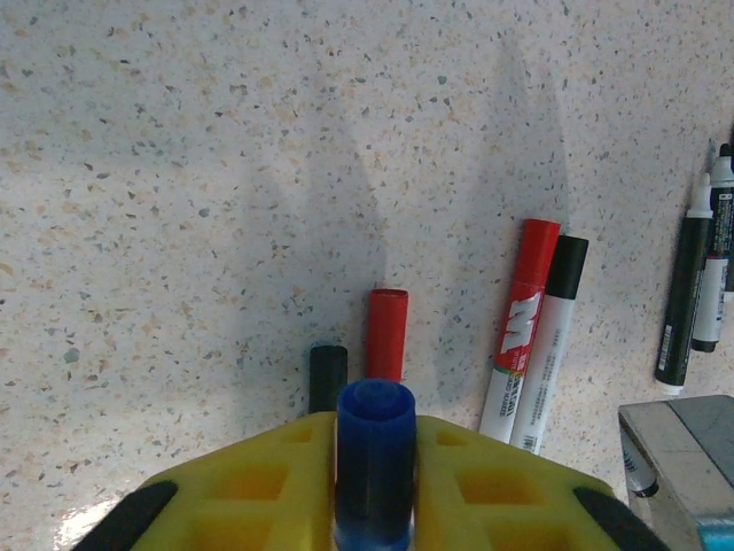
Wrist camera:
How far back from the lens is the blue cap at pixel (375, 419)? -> about 0.081m
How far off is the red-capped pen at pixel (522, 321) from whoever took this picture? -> about 0.212m
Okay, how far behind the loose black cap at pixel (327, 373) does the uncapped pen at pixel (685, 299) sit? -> about 0.102m
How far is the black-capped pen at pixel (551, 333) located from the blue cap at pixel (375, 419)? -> about 0.168m
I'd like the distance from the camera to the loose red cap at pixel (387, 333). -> about 0.179m
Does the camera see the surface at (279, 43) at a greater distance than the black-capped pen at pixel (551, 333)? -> no
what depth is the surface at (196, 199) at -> about 0.152m
